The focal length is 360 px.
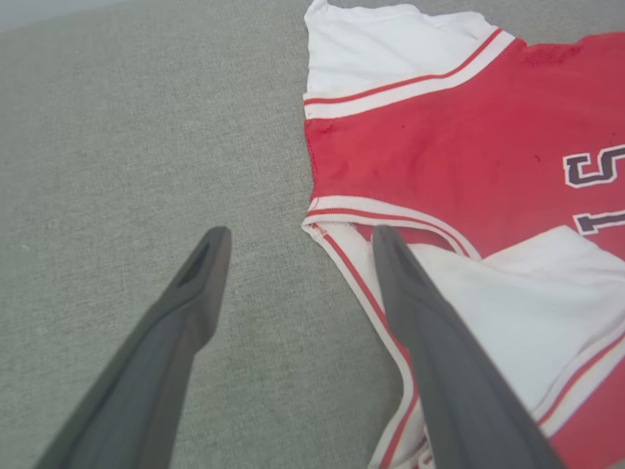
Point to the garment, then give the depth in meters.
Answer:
(507,149), 0.228 meters

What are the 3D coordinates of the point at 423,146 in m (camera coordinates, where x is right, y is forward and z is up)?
(0.073, 0.229, 0.058)

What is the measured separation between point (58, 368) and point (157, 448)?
0.535 ft

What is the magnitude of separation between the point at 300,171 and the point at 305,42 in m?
0.13

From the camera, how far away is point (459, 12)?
0.939ft

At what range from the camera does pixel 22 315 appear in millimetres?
199

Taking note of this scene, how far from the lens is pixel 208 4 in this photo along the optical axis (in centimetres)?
31.9

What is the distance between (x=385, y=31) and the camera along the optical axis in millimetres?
272

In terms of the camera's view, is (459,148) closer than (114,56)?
Yes

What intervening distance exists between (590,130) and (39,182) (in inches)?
14.71

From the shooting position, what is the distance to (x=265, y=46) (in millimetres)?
282

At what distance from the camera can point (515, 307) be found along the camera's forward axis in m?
0.18

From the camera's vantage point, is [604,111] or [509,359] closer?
[509,359]

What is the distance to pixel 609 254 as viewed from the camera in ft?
0.60

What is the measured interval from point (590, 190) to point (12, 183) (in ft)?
1.24

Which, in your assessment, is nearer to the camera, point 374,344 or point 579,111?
point 374,344

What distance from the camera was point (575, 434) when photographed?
0.17m

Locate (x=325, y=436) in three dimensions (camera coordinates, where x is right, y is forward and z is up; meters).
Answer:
(0.007, 0.176, -0.097)
